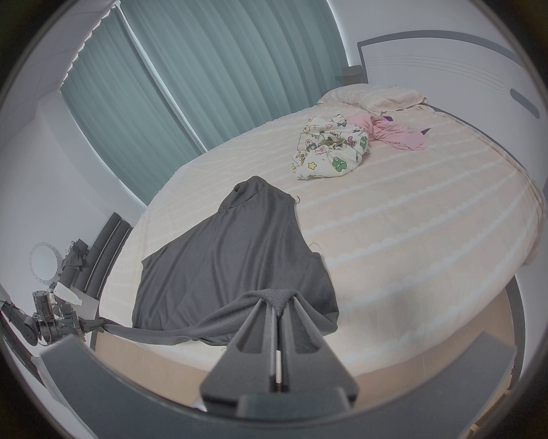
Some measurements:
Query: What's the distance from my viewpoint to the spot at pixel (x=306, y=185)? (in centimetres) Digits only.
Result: 39.7
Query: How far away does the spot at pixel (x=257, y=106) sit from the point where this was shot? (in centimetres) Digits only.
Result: 127.9
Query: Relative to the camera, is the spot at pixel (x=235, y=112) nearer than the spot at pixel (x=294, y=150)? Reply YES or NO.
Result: NO
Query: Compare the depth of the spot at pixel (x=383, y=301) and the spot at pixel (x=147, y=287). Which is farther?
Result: spot at pixel (x=147, y=287)
